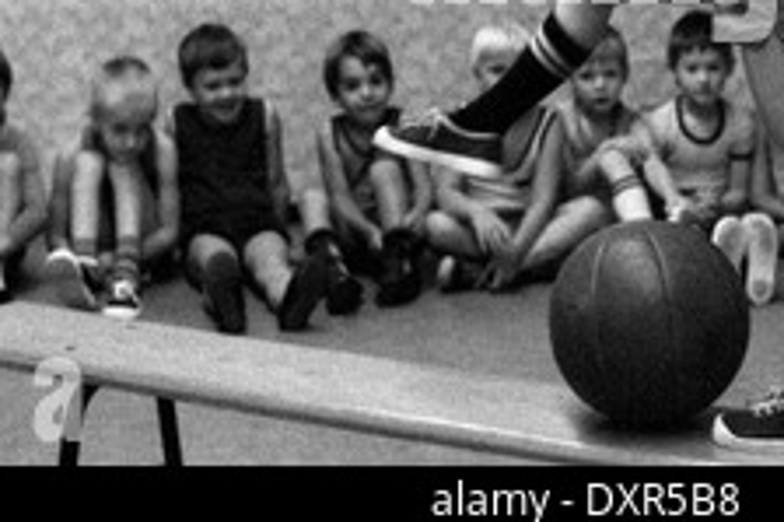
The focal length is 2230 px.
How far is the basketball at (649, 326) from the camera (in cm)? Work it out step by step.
Endpoints: (649, 220), (649, 431)
True size ≈ 29.8 cm
Size in the image = 431 - 220 = 211 px
Distance from the camera = focal length × true size / size in the image = 2230 × 29.8 / 211 = 314.9 cm
